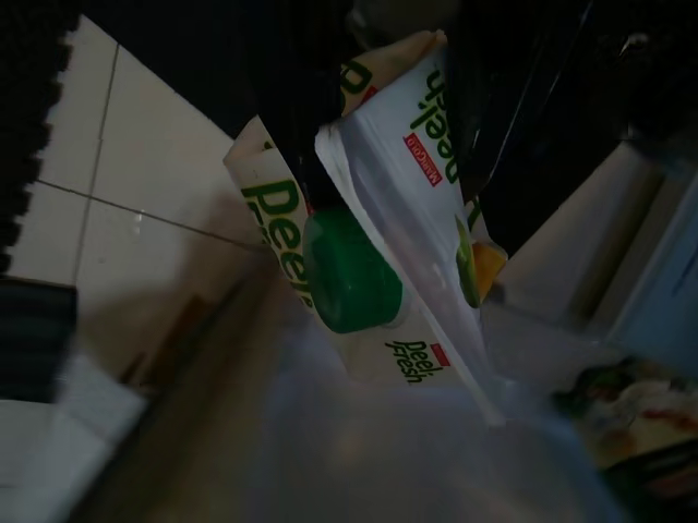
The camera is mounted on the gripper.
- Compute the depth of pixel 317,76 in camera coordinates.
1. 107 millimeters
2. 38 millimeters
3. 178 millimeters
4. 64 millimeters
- 4
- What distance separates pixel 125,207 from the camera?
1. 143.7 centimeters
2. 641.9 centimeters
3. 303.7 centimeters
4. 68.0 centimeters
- 4
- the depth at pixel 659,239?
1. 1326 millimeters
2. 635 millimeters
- 2
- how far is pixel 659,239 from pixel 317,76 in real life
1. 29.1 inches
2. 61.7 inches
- 1
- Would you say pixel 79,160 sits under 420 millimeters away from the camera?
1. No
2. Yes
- 1
